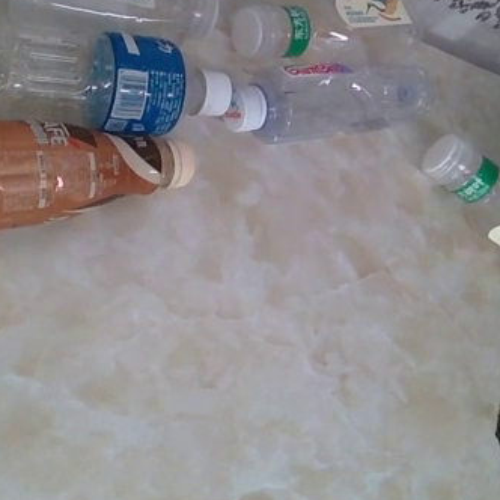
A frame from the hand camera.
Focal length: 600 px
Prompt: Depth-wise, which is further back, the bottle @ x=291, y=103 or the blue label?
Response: The bottle.

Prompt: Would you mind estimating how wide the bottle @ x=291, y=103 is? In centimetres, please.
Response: Around 5.2 centimeters.

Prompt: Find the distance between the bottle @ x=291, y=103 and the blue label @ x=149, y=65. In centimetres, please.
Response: Around 11.0 centimeters.

